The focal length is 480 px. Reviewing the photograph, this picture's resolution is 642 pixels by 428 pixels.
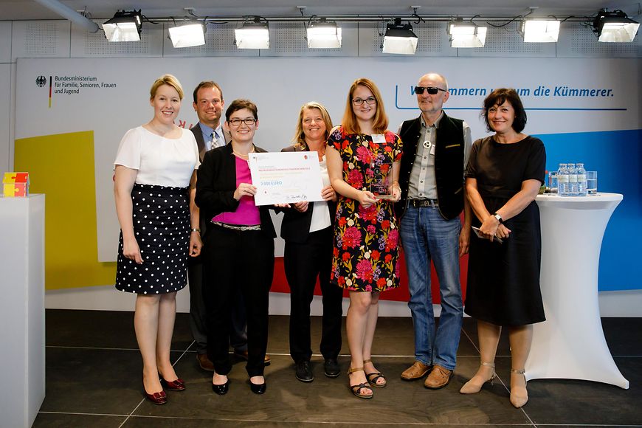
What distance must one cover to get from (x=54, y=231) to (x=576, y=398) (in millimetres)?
4603

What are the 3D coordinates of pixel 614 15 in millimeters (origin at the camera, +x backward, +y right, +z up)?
(-4352, 2650, 1790)

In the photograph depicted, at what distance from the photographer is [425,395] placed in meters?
2.83

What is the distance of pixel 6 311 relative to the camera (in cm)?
234

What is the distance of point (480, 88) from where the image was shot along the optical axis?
4.61 metres

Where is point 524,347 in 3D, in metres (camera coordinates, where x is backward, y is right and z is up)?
(-2.79, 1.18, -0.78)

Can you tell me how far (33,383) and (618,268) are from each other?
15.8ft

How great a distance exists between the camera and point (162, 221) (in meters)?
2.64

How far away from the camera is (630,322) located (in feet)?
14.6

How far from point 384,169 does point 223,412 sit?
5.25 ft

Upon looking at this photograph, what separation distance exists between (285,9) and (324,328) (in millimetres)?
2956

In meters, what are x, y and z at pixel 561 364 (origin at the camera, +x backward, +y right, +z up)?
(-3.01, 1.50, -0.94)

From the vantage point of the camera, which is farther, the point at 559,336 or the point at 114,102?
the point at 114,102

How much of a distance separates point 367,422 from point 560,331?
1364 millimetres

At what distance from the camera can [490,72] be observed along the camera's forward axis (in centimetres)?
461

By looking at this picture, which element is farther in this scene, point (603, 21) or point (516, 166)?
point (603, 21)

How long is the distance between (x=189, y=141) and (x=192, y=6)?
7.26 ft

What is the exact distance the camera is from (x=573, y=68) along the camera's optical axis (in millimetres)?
4637

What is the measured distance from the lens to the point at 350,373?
9.57ft

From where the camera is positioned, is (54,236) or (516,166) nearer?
(516,166)

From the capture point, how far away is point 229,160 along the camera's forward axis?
272 cm

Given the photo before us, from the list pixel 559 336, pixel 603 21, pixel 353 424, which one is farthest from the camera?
pixel 603 21

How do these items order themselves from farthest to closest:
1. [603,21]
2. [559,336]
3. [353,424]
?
[603,21], [559,336], [353,424]
